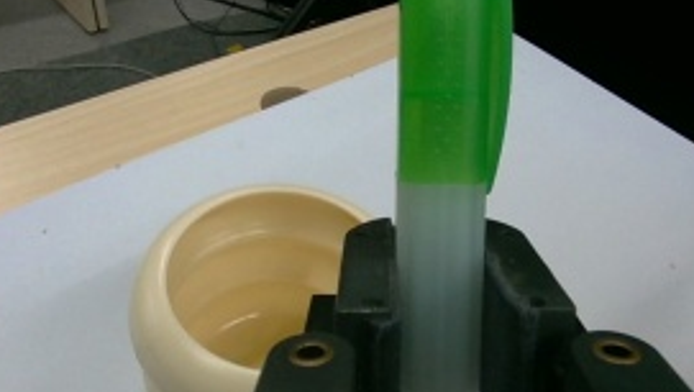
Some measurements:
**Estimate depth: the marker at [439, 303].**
Around 8.4 centimeters.

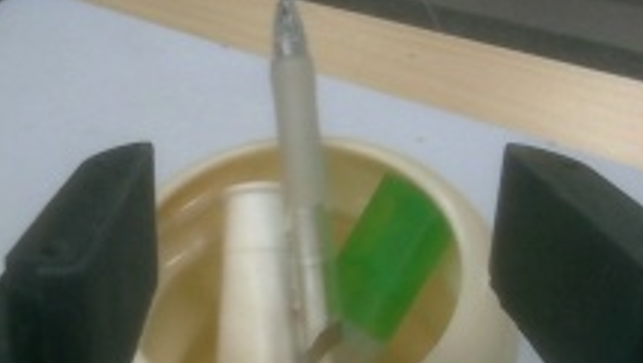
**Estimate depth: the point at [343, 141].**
Around 18.0 centimeters.

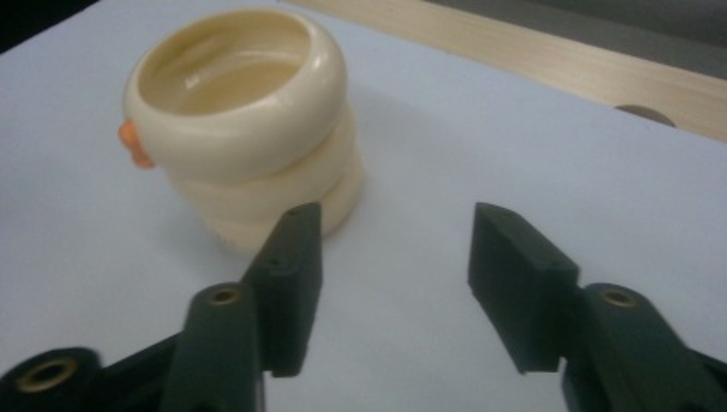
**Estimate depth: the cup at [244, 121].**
Around 14.6 centimeters.

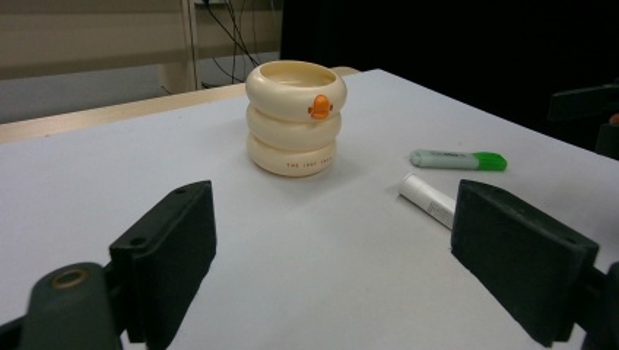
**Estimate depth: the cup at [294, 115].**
Around 28.7 centimeters.

